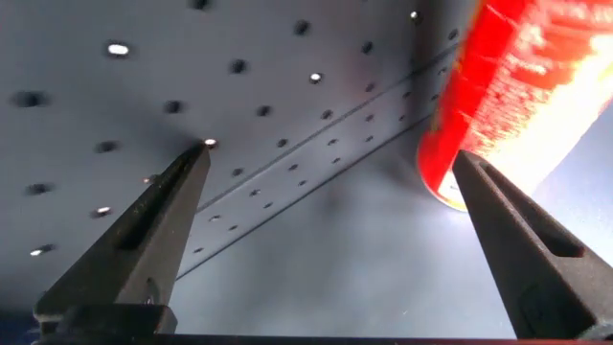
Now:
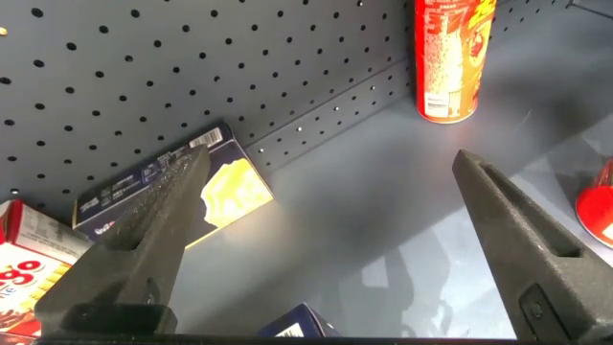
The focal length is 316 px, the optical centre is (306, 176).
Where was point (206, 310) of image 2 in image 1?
out of view
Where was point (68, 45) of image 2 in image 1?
out of view
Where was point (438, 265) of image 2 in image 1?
out of view
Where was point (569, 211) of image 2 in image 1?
out of view
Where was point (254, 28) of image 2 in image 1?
out of view
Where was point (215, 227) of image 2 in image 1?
out of view
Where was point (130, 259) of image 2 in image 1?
on the gripper
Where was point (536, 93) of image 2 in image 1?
out of view
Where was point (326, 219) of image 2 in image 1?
out of view
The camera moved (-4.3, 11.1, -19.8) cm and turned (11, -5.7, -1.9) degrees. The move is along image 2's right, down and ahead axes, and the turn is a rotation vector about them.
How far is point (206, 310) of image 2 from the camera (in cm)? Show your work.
In image 1: out of view, so can't triangulate
Estimated depth: about 31.1 cm
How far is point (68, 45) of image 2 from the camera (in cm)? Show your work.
In image 1: out of view, so can't triangulate
Estimated depth: about 22.2 cm
